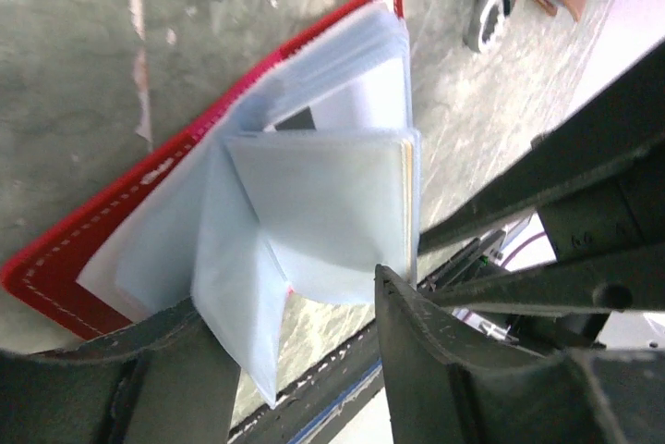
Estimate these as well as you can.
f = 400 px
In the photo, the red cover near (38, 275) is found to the left of the gripper.
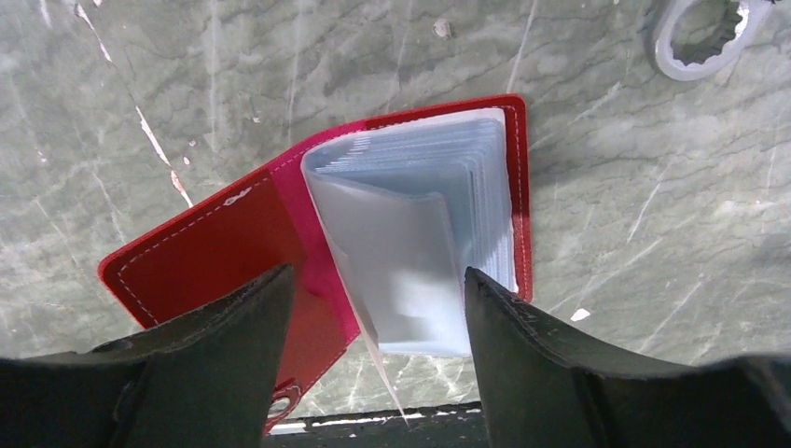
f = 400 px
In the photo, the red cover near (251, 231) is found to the left of the gripper.
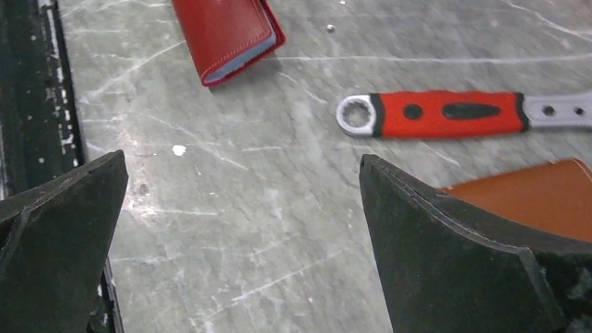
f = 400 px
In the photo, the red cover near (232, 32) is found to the left of the gripper.
